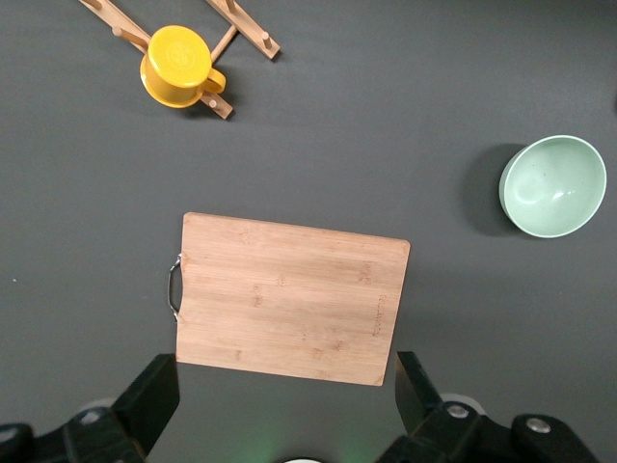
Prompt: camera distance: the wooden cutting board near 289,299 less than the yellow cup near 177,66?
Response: No.

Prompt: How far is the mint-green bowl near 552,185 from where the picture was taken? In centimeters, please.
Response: Roughly 52.5 cm.

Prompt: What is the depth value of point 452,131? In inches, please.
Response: Roughly 20.5 in.

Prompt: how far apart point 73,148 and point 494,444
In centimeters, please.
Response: Roughly 60.0 cm.

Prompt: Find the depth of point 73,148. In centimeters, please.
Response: Roughly 52.3 cm.

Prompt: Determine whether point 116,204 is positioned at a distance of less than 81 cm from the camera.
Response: Yes.

